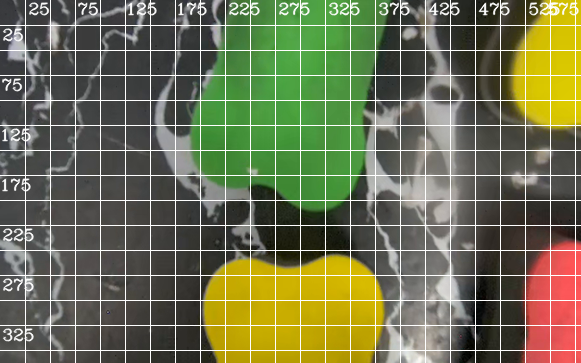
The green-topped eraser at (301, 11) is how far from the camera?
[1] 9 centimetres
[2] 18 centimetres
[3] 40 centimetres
1
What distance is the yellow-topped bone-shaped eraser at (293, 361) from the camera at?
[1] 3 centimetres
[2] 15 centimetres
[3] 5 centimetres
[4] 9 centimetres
4
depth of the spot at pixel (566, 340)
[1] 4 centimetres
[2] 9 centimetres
2
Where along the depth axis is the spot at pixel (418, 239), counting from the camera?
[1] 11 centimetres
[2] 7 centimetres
1
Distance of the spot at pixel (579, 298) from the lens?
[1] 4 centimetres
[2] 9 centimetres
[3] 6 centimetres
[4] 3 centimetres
2
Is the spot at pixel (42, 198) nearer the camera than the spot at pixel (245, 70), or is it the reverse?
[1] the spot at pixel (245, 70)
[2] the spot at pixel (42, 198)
1
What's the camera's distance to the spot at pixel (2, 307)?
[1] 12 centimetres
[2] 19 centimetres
1
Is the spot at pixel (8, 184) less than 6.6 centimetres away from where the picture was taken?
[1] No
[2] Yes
1
